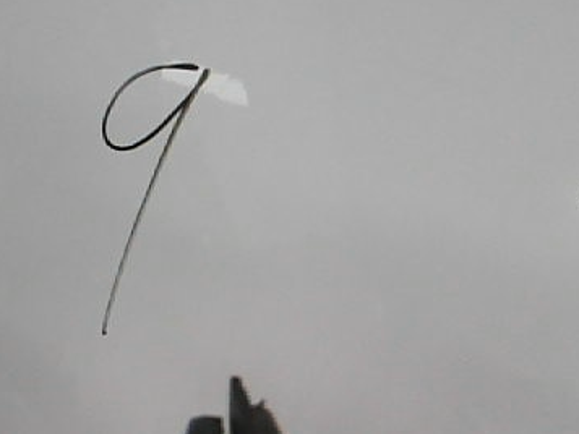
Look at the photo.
What's the depth of the spot at pixel (x=274, y=164) in this frame?
(a) 10.3 cm (b) 20.3 cm (c) 39.9 cm (d) 78.5 cm
Answer:
c
Next: the spot at pixel (x=60, y=178) or the spot at pixel (x=419, y=114), which is closer to the camera?
(a) the spot at pixel (x=60, y=178) (b) the spot at pixel (x=419, y=114)
Answer:
b
Distance between the spot at pixel (x=274, y=164) and the spot at pixel (x=419, y=114) please
(a) 10.7 cm (b) 15.4 cm (c) 7.4 cm
Answer:
c
Looking at this photo, what's the depth of the spot at pixel (x=508, y=350)?
(a) 35.1 cm (b) 19.8 cm
Answer:
a
So how far is the spot at pixel (x=330, y=162) from the spot at pixel (x=258, y=182)?
(a) 2.2 cm (b) 1.3 cm (c) 3.9 cm
Answer:
c
How far from the spot at pixel (x=508, y=350) is the spot at pixel (x=60, y=178)?
(a) 13.1 cm (b) 25.8 cm (c) 6.6 cm (d) 3.4 cm
Answer:
b
